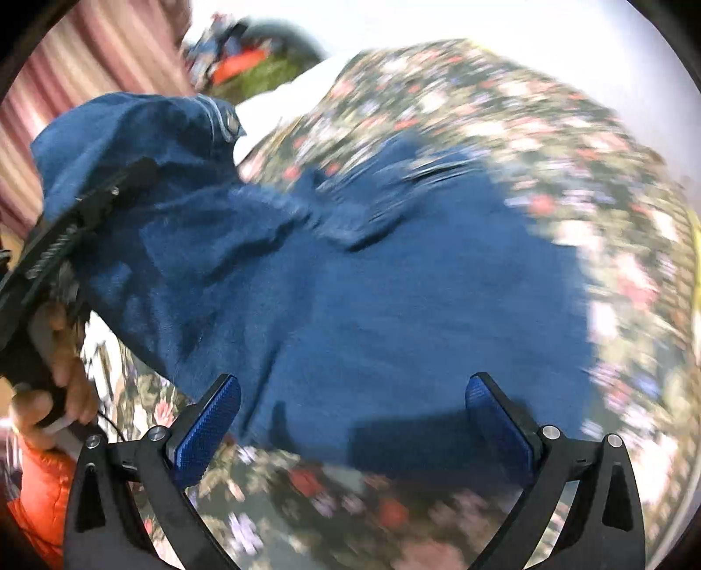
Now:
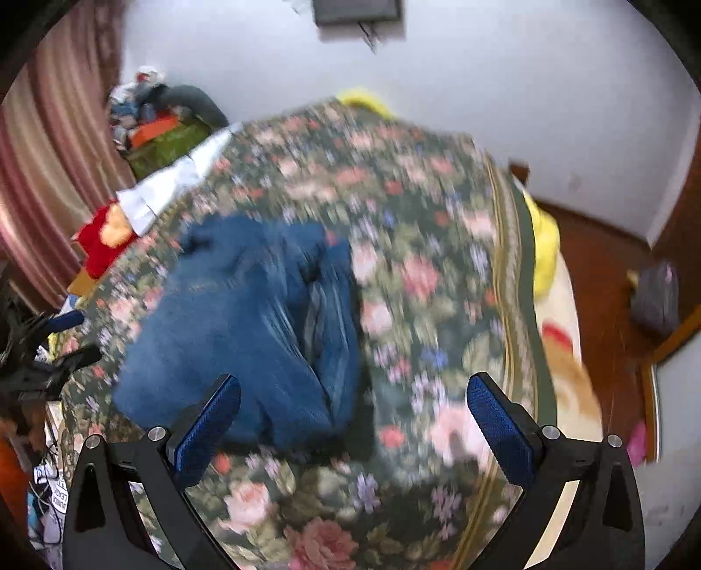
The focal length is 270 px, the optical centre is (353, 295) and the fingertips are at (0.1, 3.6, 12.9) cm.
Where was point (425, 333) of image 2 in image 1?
[644, 355]
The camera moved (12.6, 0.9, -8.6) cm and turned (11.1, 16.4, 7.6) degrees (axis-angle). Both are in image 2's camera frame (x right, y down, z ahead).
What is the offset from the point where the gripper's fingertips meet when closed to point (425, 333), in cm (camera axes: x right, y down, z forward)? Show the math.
Same point in image 1: (644, 355)
Lens distortion: too large to triangulate
Depth ≈ 24.8 cm
Right of the camera ≈ 6.8 cm
Down from the camera ≈ 3.5 cm
Offset = (right, down, depth) - fingertips = (6.8, 3.5, 24.8) - (0.1, 3.6, 12.9) = (6.7, -0.1, 11.9) cm
Between the fingers? no
